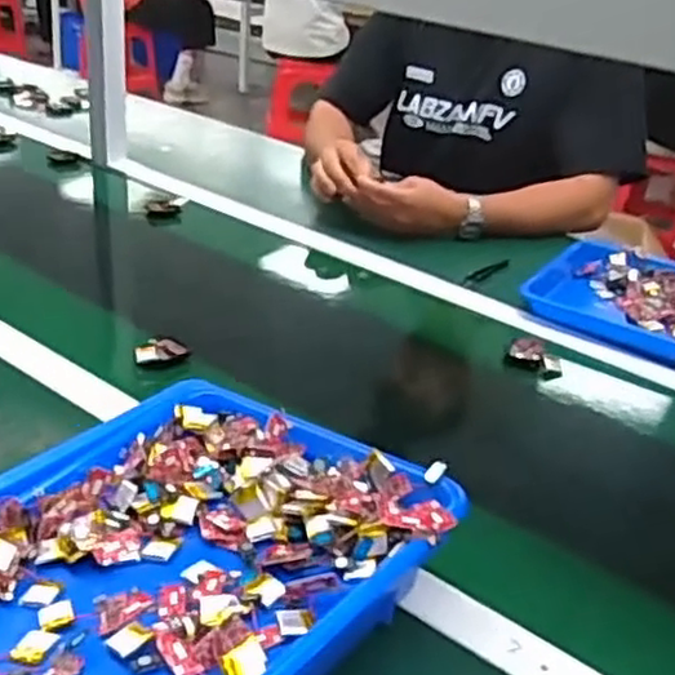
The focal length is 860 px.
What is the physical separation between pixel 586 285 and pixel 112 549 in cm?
66.1

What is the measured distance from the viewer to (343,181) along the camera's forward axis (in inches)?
42.36

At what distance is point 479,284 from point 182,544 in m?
0.55

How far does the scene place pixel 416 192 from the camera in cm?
106.2

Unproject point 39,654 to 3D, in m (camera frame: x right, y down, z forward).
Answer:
(-0.156, 0.166, 0.440)

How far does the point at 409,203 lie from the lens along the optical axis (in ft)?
3.50

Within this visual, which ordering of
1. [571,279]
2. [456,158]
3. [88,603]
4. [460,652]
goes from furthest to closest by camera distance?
[456,158], [571,279], [460,652], [88,603]

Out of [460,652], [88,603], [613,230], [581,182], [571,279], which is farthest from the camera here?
[613,230]

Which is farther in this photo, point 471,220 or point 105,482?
point 471,220

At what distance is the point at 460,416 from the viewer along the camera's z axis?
1434 mm

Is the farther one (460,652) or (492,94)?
(492,94)

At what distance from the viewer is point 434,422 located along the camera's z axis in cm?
143.8

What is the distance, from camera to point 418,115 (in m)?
1.28

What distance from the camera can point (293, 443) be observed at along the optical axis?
59.1 cm

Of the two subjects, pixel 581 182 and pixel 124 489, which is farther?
pixel 581 182

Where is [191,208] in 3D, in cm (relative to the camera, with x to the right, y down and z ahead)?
(-19.1, -16.8, 112.4)

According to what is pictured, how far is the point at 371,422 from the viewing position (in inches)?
55.88

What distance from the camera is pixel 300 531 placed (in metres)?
0.52

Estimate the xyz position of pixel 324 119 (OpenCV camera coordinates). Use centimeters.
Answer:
(-2.0, -32.5, 129.4)

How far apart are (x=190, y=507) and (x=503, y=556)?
0.22 meters

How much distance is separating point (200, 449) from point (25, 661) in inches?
7.95

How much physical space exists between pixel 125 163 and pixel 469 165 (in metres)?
0.50

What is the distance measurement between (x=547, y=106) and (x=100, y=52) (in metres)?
0.61
